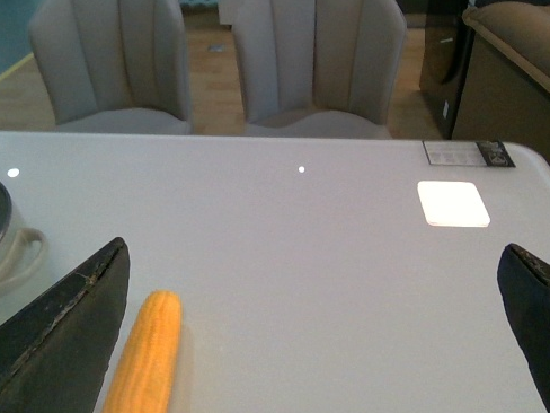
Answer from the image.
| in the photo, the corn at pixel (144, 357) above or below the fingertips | below |
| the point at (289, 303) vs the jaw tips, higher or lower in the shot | lower |
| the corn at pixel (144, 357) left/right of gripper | left |
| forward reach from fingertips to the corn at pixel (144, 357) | 17 centimeters |
